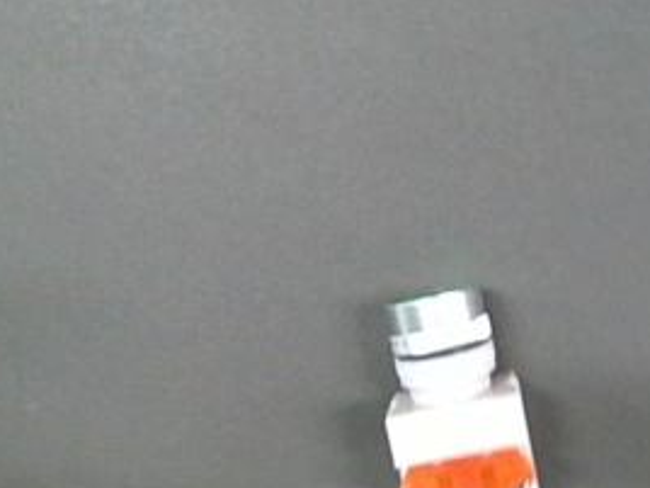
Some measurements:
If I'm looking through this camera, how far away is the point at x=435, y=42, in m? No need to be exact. 0.26 meters
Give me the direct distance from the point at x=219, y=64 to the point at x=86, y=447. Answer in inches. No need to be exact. 5 inches
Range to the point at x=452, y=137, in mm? 265 millimeters
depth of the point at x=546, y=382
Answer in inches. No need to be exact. 10 inches
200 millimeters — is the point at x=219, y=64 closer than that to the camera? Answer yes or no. no
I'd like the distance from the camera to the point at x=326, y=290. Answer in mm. 274 millimeters
